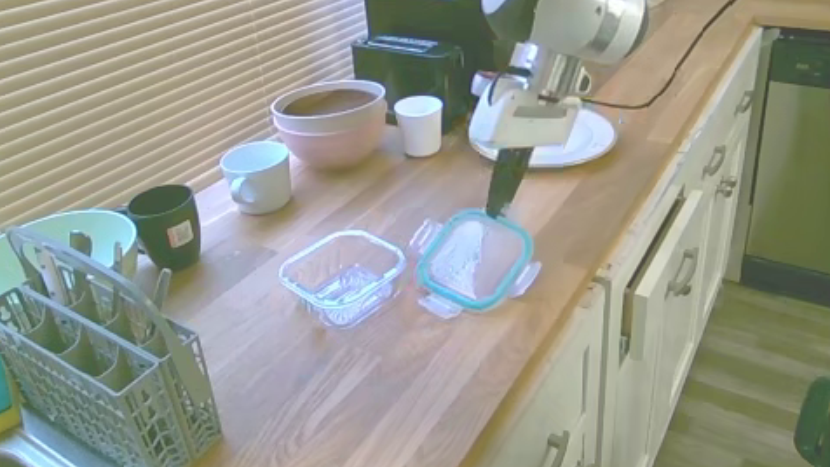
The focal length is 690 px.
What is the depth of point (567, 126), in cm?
92.2
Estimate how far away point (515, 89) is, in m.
0.785
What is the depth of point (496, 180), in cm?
87.7
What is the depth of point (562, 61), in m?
0.805
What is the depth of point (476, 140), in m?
0.793
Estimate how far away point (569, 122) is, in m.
0.922
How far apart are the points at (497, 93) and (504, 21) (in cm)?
11.1
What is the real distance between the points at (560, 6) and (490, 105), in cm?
14.8
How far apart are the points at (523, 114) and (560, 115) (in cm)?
9.6
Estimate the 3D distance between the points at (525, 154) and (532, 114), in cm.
6.1
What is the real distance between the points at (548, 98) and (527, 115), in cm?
3.3
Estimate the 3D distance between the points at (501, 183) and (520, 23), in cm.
25.1
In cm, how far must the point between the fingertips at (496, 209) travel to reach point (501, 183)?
4.2
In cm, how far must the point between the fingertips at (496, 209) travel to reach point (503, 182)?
4.6
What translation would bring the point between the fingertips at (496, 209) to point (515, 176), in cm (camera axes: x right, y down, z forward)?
2.3, -4.4, -1.8
